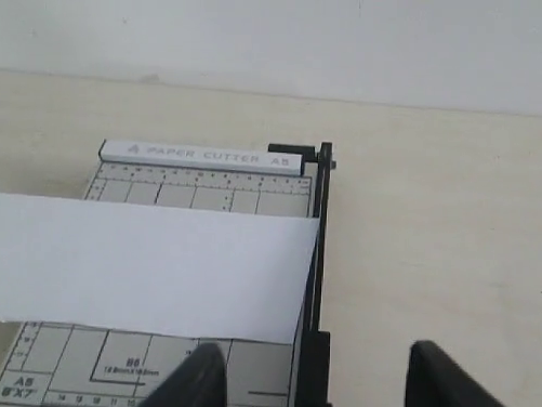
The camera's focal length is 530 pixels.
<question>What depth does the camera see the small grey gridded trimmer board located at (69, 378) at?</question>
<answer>31.8 centimeters</answer>
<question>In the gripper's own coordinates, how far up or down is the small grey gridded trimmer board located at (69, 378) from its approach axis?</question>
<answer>Down by 11.8 centimeters</answer>
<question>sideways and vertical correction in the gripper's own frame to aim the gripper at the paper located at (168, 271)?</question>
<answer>Left by 10.1 centimeters, down by 7.9 centimeters</answer>
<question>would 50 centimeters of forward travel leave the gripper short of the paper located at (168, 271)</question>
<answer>No</answer>
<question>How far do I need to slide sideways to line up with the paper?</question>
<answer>Left by 10.1 centimeters</answer>
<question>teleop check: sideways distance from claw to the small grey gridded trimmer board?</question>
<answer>Left by 14.5 centimeters</answer>
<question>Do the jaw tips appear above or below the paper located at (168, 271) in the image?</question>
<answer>Below</answer>
